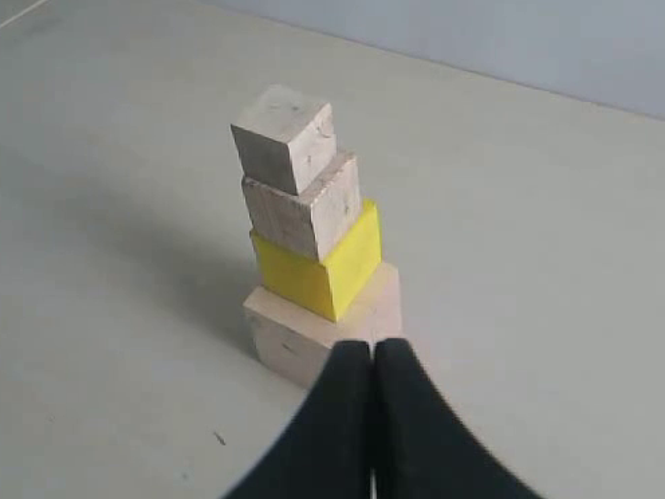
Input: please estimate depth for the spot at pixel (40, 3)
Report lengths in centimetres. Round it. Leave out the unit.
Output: 97
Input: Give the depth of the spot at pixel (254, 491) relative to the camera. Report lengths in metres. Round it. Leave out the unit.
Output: 0.07
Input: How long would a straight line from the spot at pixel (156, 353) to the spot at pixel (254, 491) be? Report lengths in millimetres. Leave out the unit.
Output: 495
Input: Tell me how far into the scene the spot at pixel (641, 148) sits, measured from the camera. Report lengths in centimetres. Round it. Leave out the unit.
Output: 64
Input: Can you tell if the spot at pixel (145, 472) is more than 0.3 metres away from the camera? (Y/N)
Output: Y.
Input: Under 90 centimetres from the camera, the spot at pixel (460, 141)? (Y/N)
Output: Y.
